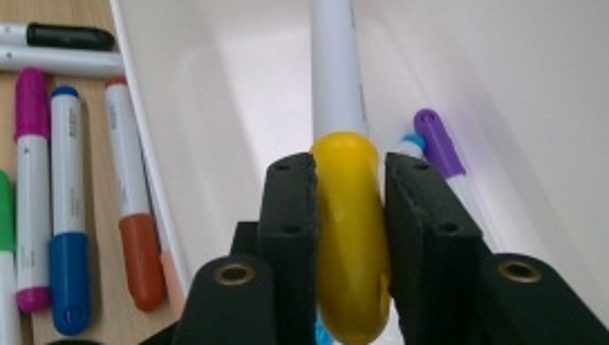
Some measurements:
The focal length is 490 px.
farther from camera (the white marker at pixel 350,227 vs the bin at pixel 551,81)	the bin
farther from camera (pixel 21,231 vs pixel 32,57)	pixel 32,57
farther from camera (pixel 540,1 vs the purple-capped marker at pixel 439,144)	the purple-capped marker at pixel 439,144
